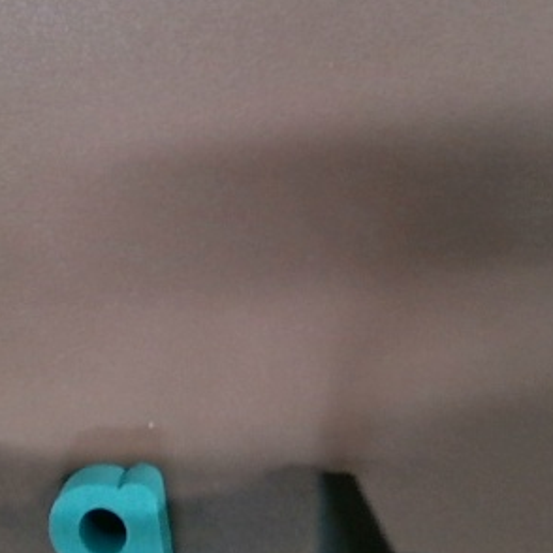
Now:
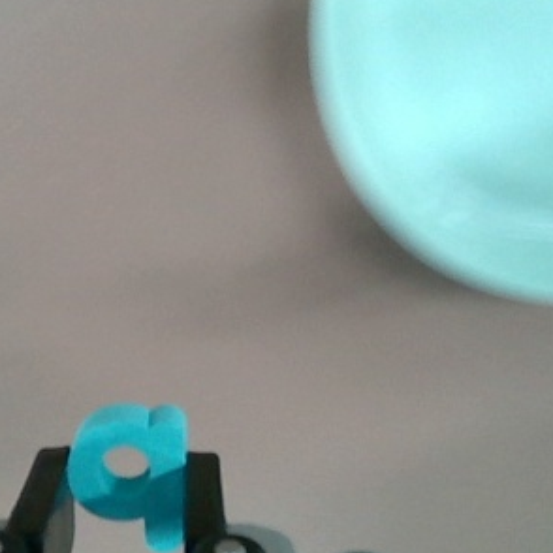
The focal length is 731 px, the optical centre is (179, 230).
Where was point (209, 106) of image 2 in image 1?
out of view
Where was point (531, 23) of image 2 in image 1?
out of view
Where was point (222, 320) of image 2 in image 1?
out of view
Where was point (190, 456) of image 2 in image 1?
on the gripper
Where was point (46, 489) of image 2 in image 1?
on the gripper
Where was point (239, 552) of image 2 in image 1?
on the gripper
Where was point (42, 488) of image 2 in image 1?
on the gripper
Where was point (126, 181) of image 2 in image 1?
out of view
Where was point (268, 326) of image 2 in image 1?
out of view
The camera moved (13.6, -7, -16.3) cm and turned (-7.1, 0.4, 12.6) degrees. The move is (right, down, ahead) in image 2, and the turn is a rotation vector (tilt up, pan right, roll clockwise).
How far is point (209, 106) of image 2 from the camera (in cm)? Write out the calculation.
In image 1: out of view, so can't triangulate
Estimated depth ≈ 26.0 cm
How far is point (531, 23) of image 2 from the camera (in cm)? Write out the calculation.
In image 1: out of view, so can't triangulate
Estimated depth ≈ 24.1 cm
